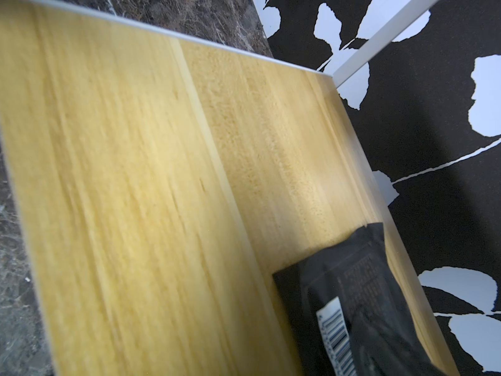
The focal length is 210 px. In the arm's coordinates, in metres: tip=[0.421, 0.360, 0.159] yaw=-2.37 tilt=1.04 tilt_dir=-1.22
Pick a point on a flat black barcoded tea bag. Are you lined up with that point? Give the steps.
Flat black barcoded tea bag: pixel (354, 293)
Where the gripper would land, going straight down: (247, 313)
Gap right in the picture ≈ 0.042 m
Gap up in the picture ≈ 0.008 m
Picture right, in the arm's axes = (cos(yaw), sin(yaw)) = (cos(-2.37), sin(-2.37)) = (-0.717, -0.697)
Picture up, in the arm's axes = (-sin(yaw), cos(yaw)) = (0.697, -0.717)
Move = gap right * picture right + gap up * picture up = 0.042 * (-0.717, -0.697) + 0.008 * (0.697, -0.717) = (-0.025, -0.035) m
Goal = tip + move = (0.421, 0.360) + (-0.025, -0.035) = (0.396, 0.325) m
Distance to move = sqrt((-0.025)^2 + (-0.035)^2) = 0.043 m
Lined up (within 0.02 m)? 0.043 >= 0.02, so no
